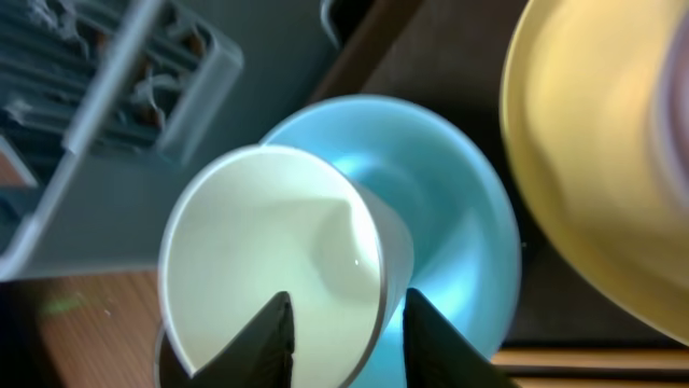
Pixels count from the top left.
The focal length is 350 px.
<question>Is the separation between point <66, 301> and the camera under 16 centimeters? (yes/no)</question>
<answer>no</answer>
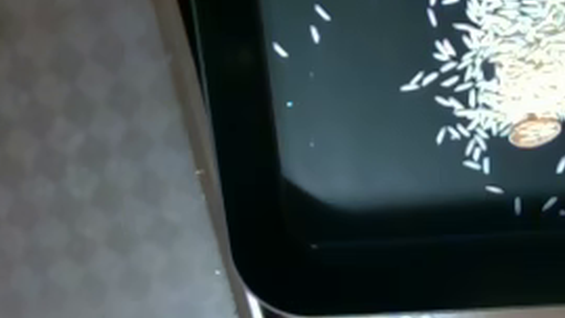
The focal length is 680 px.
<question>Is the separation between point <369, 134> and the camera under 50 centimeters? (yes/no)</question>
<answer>yes</answer>
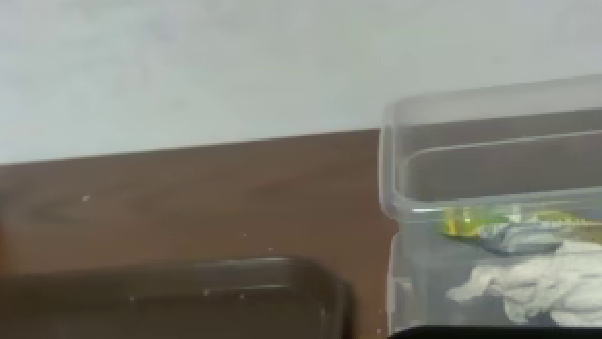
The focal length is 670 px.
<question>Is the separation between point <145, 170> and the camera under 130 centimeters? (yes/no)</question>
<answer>yes</answer>
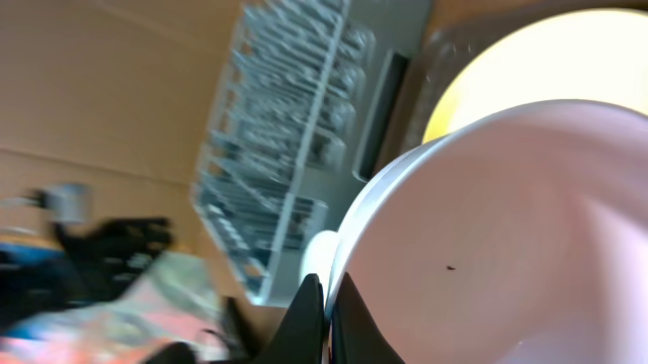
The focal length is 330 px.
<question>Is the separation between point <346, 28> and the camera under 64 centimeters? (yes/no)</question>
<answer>yes</answer>
